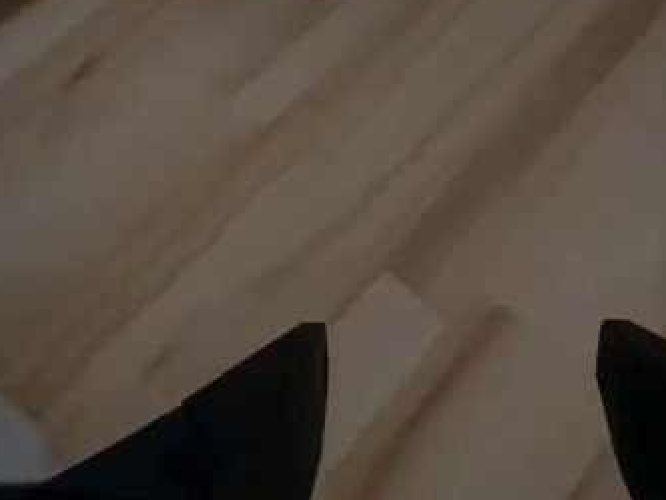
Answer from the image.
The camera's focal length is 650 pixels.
(1) Which one's further back, pixel <596, 27> or pixel <141, 284>?
Solution: pixel <596, 27>
(2) For this image, determine the depth of pixel <187, 97>. Roughly is fine. Don't use digits.
Solution: fourteen inches
(3) So how far away from us is pixel <408, 412> in this picture? Roughly is fine. Don't use digits.
Solution: twelve inches
(4) Pixel <598, 252> — depth? Roughly is fine. Don't use digits.
Solution: thirteen inches
(5) Estimate depth: pixel <173, 151>. Roughly is fine. Don't use digits.
Solution: thirteen inches
(6) What is the distance between the camera and pixel <376, 372>? Roughly is fine. Don't use digits.
Solution: twelve inches
